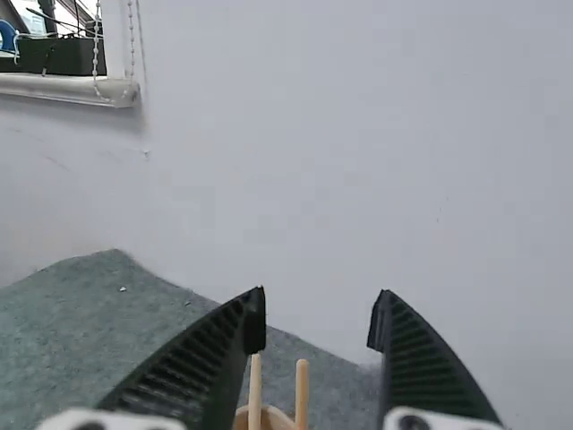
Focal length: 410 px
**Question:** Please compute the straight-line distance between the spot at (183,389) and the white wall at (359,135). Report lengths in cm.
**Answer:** 31.4 cm

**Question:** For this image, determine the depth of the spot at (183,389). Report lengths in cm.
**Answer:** 8.2 cm

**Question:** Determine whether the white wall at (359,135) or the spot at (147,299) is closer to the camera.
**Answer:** The white wall at (359,135)

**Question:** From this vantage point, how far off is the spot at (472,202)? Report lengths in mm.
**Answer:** 331 mm

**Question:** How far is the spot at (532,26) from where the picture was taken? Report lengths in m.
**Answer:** 0.272 m

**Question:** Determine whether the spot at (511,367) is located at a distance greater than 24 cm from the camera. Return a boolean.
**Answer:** True

